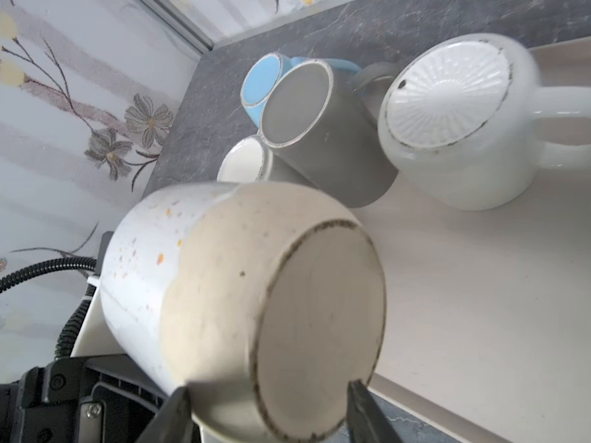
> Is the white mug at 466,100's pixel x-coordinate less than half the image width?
no
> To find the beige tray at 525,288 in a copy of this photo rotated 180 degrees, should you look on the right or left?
left
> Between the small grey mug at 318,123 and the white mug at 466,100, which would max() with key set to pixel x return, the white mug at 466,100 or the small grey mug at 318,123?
the white mug
